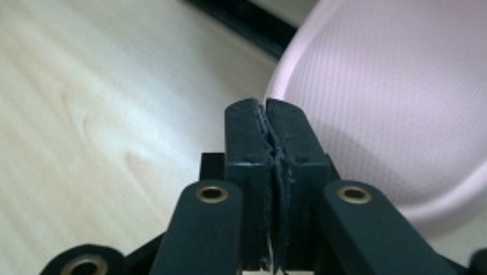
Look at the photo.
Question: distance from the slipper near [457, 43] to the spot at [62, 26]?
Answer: 281 mm

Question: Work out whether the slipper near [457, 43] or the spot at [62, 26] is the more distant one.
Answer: the spot at [62, 26]

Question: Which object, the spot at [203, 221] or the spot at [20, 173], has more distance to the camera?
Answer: the spot at [20, 173]

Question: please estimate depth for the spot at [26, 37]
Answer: 297 mm

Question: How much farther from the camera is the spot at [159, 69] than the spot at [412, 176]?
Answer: 160 mm

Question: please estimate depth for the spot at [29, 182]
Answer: 243 mm

